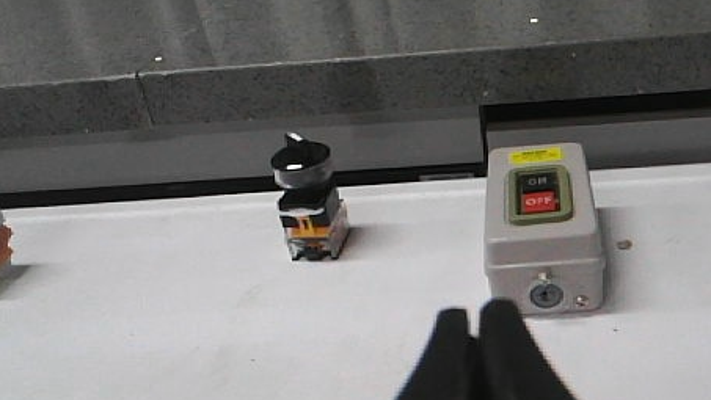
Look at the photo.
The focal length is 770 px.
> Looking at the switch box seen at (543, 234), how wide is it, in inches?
2.2 in
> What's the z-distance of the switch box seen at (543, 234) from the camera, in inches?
14.7 in
